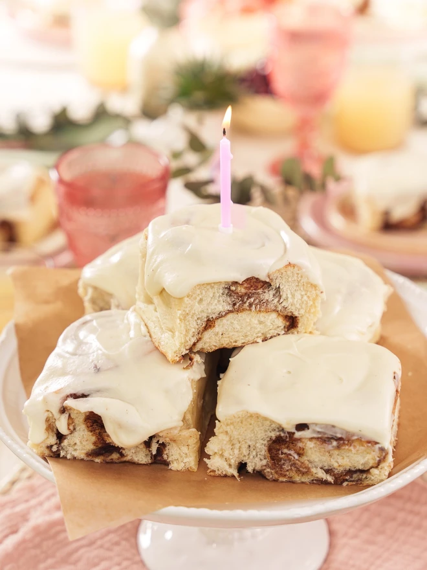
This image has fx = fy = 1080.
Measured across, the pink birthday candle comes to 0.4 cm.
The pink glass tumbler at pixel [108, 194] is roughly 8.2 cm across.
